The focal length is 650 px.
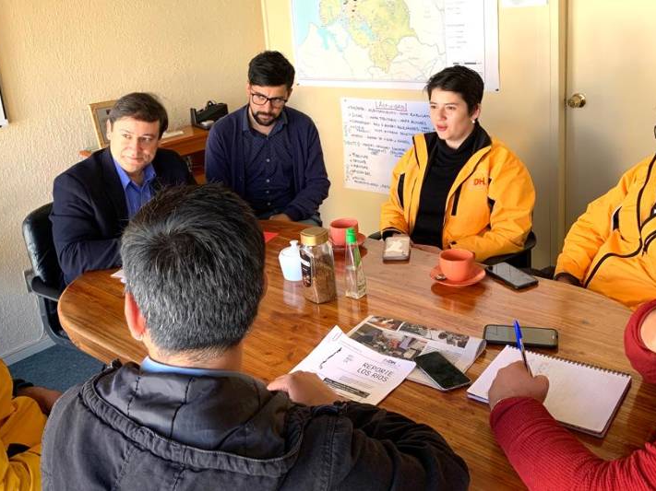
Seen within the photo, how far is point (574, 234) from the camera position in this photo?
2.29m

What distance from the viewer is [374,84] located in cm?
352

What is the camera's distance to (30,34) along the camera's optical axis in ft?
9.69

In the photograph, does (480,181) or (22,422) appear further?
(480,181)

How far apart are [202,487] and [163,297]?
262 millimetres

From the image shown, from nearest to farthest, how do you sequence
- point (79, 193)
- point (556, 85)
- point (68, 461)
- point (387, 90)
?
1. point (68, 461)
2. point (79, 193)
3. point (556, 85)
4. point (387, 90)

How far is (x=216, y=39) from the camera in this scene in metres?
3.71

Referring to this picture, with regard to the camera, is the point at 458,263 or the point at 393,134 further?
the point at 393,134

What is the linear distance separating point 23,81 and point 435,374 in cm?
251

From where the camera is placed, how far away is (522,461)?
1047mm

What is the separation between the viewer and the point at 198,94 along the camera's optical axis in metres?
3.67

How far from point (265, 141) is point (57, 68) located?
106cm

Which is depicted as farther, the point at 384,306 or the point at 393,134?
the point at 393,134

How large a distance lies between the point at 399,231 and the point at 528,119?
0.88 m

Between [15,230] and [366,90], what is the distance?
6.36ft

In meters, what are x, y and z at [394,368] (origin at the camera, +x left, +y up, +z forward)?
(-0.14, -0.26, 1.40)

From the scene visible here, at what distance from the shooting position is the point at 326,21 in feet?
11.8

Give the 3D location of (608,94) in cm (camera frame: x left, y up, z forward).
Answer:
(-118, 64, 279)

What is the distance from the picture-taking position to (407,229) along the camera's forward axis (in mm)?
2735

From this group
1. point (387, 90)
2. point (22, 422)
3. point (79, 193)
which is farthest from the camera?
point (387, 90)

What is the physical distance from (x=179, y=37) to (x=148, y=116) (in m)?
1.42

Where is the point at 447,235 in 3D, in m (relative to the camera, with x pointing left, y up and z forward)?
(-0.47, 0.04, 2.58)

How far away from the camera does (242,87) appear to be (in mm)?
3888
